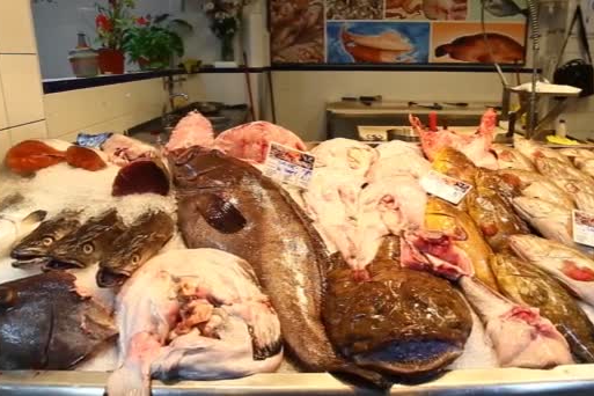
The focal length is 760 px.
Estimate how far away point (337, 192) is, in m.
1.528
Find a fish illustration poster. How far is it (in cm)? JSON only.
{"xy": [378, 43], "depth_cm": 446.9}
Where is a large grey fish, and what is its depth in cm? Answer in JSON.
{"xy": [262, 242], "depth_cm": 132.4}
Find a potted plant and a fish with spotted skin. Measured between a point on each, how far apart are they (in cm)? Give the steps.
Potted plant: pixel (154, 41), depth ≈ 329.9 cm
Fish with spotted skin: pixel (588, 279), depth ≈ 135.5 cm
Offset in the image plane ≈ 149.1 cm
Depth offset = 329.9 − 135.5 = 194.4 cm
Total distance = √(offset in the image plane² + depth offset²) = √(149.1² + 194.4²) = 245.0 cm
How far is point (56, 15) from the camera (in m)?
4.218
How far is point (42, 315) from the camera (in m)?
1.148
